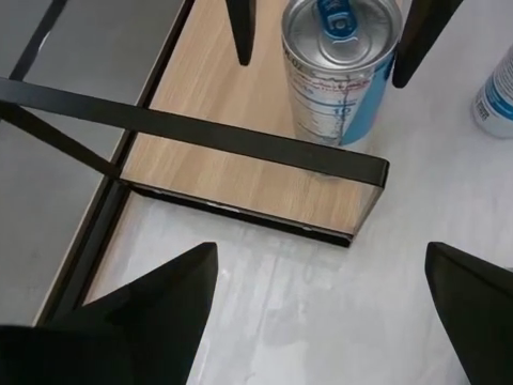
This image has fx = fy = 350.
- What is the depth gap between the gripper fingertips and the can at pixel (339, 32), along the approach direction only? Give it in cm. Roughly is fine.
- 7 cm
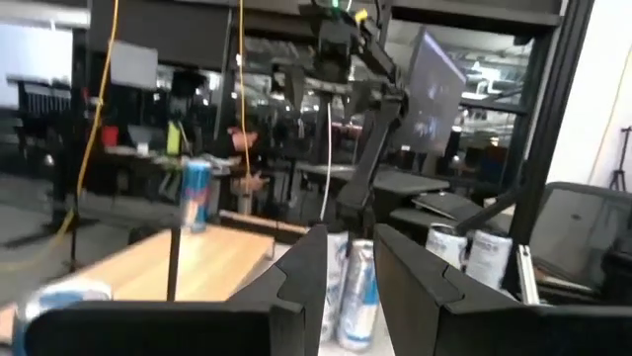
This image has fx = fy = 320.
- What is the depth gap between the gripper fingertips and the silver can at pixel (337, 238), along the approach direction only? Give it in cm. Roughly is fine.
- 25 cm
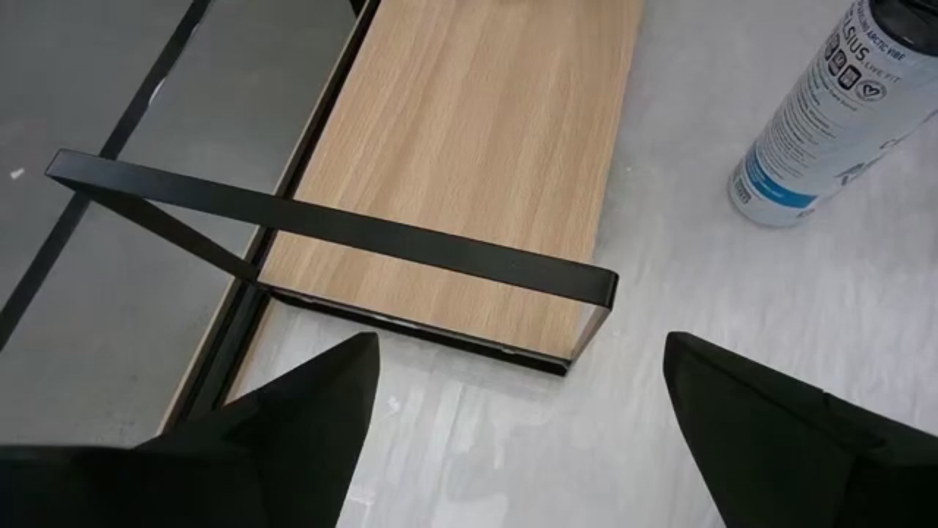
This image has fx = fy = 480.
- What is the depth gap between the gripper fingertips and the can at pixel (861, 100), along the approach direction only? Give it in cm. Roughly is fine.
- 12 cm
